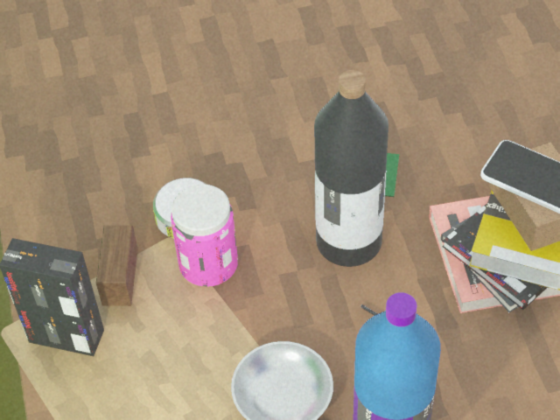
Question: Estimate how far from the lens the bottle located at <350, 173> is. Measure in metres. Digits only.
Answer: 1.45

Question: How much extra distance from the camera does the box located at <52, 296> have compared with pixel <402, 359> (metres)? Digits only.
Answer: 0.21

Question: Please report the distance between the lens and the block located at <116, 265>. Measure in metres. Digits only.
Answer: 1.56

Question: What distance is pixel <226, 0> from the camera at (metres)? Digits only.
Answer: 1.92

